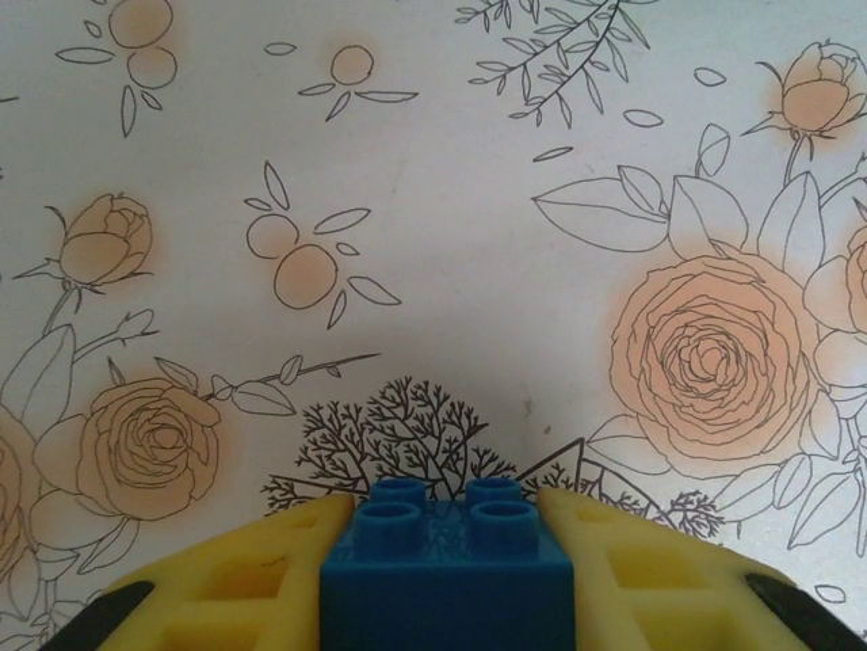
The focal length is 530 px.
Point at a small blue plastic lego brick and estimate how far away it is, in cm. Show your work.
Position in the image: (446, 590)
Edge pixels: (324, 564), (571, 564)
Span in the image = 571 - 324 = 247 px
Physical span ≈ 3.2 cm
Distance = focal length × physical span / span in the image = 530 × 3.2 / 247 = 6.9 cm
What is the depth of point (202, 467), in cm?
9.7
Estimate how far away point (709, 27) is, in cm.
10.2
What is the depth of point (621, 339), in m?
0.098
